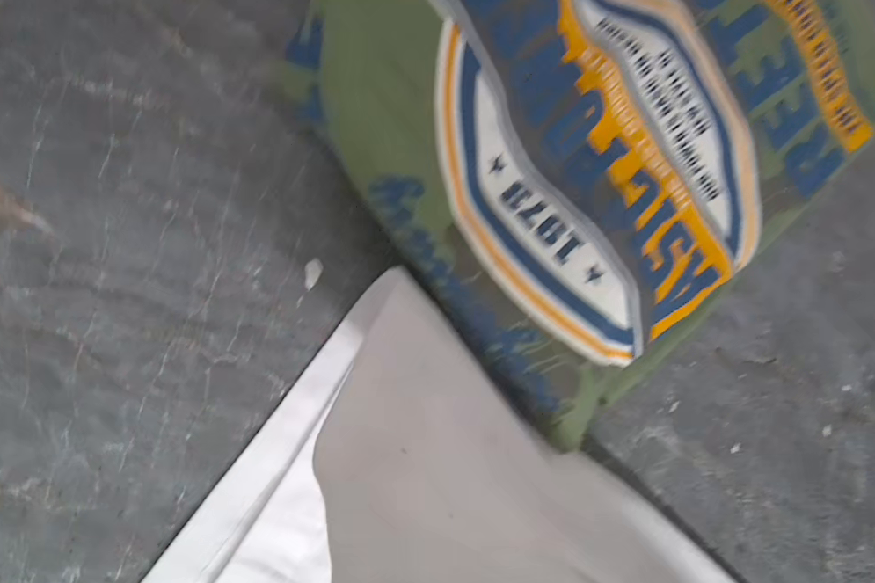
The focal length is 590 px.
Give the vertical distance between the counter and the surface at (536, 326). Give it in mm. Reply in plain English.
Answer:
It's 41 mm up.
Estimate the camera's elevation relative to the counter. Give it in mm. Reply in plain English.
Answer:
The camera is at 225 mm.
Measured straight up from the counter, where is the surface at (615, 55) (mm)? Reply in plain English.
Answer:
It's 38 mm up.
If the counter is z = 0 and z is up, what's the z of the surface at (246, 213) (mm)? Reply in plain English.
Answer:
It's 0 mm up.
